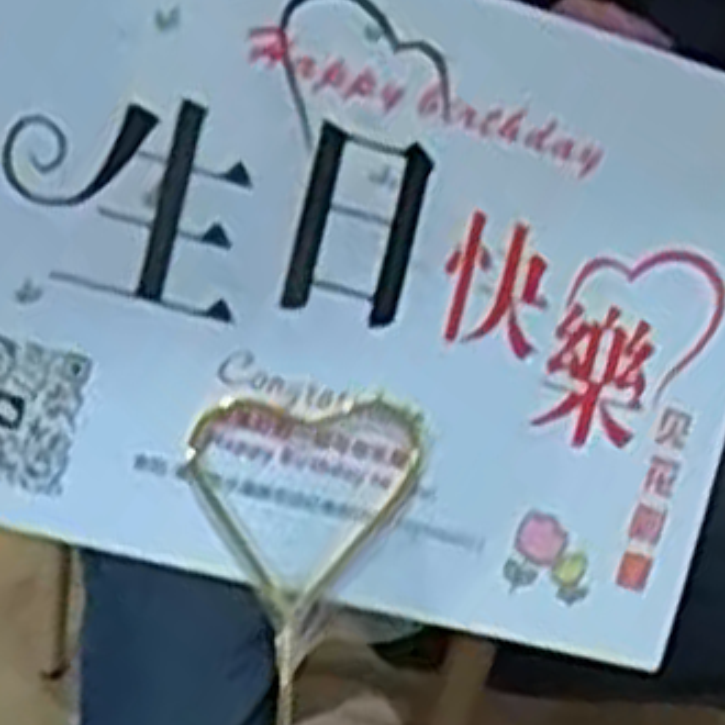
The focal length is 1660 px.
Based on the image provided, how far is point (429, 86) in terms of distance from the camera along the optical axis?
21.7 centimetres

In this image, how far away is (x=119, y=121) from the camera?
0.668 feet

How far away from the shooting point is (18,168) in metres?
0.200

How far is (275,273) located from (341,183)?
0.015m

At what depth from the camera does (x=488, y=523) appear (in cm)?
21.9

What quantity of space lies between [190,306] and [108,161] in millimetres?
20

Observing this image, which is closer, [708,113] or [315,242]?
[315,242]

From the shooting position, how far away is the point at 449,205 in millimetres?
218

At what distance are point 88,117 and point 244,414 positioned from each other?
41 mm

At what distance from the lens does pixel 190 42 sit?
20.8 cm

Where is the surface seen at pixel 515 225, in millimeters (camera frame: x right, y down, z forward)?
(20, -18, 219)

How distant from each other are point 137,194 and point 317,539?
0.160ft

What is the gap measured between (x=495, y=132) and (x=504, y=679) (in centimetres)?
107.5

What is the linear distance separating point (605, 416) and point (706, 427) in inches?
0.63

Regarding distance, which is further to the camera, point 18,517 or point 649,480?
point 649,480

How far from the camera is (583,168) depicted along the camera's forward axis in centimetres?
22.4

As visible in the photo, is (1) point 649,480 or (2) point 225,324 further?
(1) point 649,480

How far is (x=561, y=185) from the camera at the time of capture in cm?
22.4

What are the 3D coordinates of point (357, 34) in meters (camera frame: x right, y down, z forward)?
(-0.001, -0.041, 0.214)

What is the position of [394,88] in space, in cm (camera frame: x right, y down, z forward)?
(0.4, -3.5, 21.6)

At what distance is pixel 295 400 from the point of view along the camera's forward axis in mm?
209
